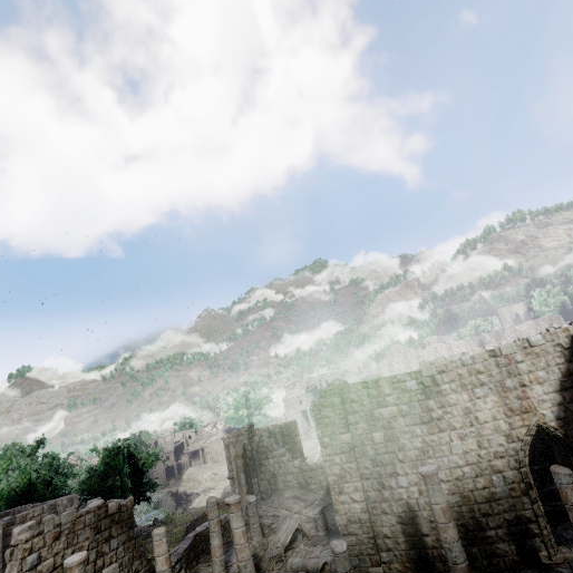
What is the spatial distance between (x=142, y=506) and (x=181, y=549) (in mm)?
62208

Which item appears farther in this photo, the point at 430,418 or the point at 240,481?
the point at 240,481

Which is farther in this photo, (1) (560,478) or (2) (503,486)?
(2) (503,486)

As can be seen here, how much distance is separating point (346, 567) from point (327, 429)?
4.51 meters

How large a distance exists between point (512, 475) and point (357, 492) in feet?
18.2

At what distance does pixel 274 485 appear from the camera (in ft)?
81.8

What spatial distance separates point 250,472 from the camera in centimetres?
2544

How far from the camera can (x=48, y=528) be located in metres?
12.8

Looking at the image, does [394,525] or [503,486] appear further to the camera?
[394,525]

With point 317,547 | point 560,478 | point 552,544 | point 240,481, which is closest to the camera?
point 560,478

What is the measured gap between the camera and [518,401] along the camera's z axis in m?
12.8

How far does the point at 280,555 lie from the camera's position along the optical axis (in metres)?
16.2

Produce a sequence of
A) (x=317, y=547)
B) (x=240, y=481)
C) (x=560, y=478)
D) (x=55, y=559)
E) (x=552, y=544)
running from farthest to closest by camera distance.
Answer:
(x=240, y=481), (x=317, y=547), (x=55, y=559), (x=552, y=544), (x=560, y=478)

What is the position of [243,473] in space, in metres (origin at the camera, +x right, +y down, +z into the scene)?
(-2.90, 12.93, 24.74)

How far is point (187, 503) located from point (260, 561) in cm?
5257

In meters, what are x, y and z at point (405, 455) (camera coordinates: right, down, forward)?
(4.63, 6.59, 13.79)

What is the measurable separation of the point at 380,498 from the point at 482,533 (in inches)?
139

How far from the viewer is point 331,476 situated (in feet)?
46.9

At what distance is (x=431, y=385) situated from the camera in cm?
1397

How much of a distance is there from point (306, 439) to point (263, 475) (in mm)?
27368

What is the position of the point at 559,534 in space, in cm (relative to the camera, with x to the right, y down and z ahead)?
(1000, 912, 1291)

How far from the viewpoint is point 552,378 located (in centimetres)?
1255

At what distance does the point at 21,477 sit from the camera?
32.5 m
